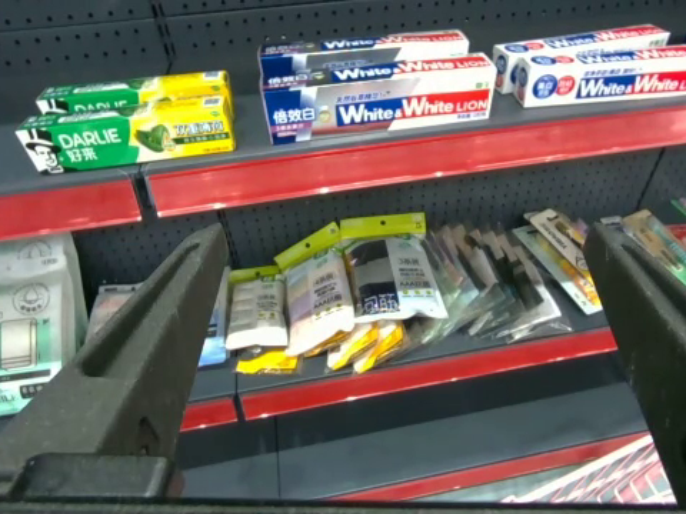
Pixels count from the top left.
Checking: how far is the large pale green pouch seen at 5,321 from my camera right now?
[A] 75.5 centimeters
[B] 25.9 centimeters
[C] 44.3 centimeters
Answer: A
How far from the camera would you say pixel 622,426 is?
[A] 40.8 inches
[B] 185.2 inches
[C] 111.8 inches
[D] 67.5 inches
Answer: A
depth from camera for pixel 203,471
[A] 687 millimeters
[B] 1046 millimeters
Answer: B
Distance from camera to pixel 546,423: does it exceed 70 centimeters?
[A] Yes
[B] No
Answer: A
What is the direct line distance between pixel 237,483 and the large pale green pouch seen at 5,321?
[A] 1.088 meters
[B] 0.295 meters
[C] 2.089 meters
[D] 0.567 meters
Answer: D
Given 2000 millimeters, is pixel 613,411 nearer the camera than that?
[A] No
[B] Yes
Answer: B
